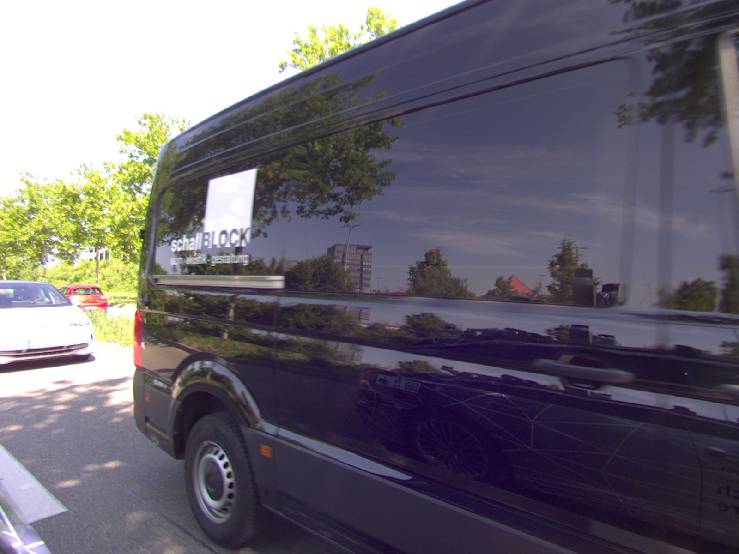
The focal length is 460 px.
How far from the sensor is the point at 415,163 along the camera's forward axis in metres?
1.85

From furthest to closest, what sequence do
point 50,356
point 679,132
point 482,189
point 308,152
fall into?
point 50,356, point 308,152, point 482,189, point 679,132

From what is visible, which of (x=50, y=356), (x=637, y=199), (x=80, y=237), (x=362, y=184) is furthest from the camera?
(x=80, y=237)

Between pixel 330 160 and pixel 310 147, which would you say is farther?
pixel 310 147

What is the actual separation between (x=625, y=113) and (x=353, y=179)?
1059 millimetres

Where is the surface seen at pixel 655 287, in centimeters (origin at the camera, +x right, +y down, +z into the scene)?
(75, 3, 122)

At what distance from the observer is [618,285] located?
4.31 feet

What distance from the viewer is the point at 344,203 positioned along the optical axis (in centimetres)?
201

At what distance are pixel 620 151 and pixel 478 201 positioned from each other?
461mm

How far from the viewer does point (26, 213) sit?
46.1m

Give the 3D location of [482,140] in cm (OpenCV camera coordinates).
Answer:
(39, -46, 160)

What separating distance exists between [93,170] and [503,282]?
145 feet

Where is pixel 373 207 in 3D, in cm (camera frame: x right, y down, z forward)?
(2, -27, 187)

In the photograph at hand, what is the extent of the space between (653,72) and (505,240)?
60 cm

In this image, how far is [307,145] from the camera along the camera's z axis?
206cm

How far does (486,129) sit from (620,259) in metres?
0.58

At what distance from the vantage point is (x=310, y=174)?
2.17m

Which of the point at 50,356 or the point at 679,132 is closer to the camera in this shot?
the point at 679,132

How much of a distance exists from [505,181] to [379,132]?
59cm

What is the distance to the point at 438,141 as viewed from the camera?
1686 mm

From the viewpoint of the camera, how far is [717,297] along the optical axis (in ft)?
8.33

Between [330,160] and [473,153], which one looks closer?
[473,153]

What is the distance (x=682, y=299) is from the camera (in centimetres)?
117
